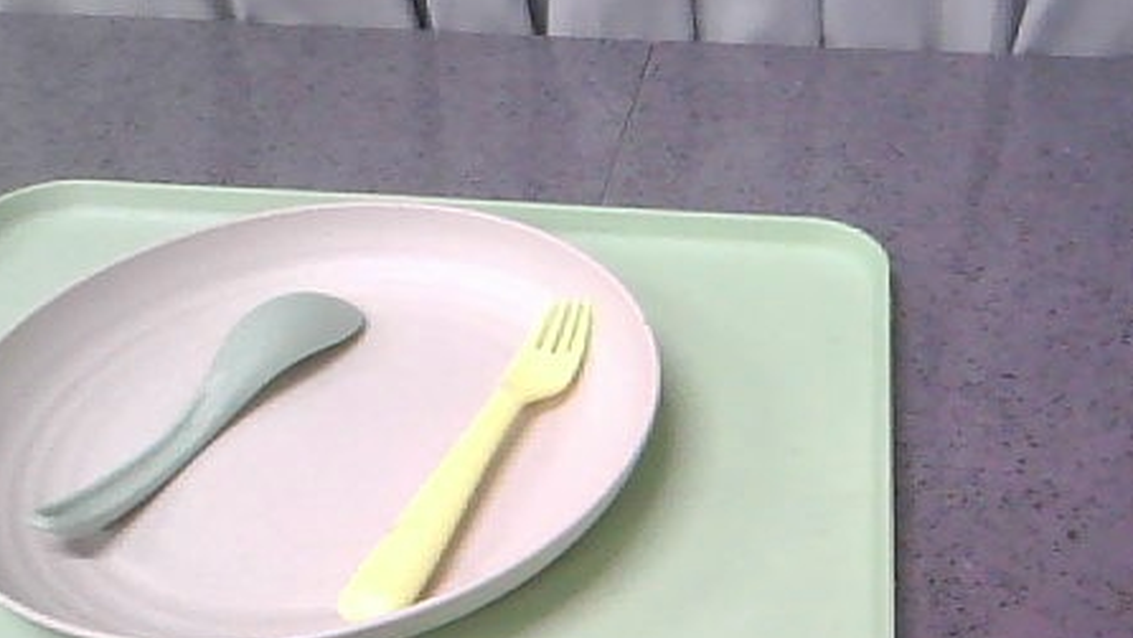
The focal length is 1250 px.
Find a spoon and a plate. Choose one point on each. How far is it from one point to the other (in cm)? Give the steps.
Spoon: at (290, 329), depth ≈ 45.3 cm
Plate: at (222, 578), depth ≈ 38.7 cm
Gap across the image ≈ 8.5 cm
Depth gap = 45.3 - 38.7 = 6.6 cm
Straight-line distance = sqrt(gap across the image^2 + depth gap^2) = sqrt(8.5^2 + 6.6^2) = 10.8 cm
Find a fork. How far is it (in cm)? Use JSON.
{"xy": [392, 578], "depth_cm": 37.9}
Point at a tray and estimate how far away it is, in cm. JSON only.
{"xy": [712, 621], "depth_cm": 37.4}
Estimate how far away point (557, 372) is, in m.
0.459
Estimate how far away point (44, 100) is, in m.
0.632
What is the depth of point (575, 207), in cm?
53.4
